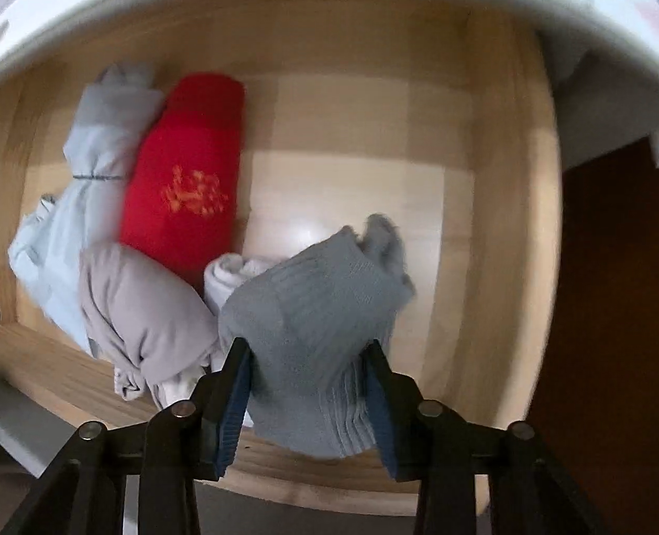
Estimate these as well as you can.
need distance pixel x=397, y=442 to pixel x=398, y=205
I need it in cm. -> Estimated: 12.6 cm.
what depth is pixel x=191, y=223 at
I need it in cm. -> Somewhere near 15.0 cm.
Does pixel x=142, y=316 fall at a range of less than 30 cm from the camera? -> yes
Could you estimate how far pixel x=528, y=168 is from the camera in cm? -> The camera is 10.7 cm from pixel x=528, y=168.
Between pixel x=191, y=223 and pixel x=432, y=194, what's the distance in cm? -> approx 12.8 cm
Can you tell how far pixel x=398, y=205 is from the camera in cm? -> Depth: 16.7 cm.
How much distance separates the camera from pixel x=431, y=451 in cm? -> Roughly 6.3 cm.
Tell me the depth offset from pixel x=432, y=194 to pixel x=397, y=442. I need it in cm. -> Looks like -9.7 cm.
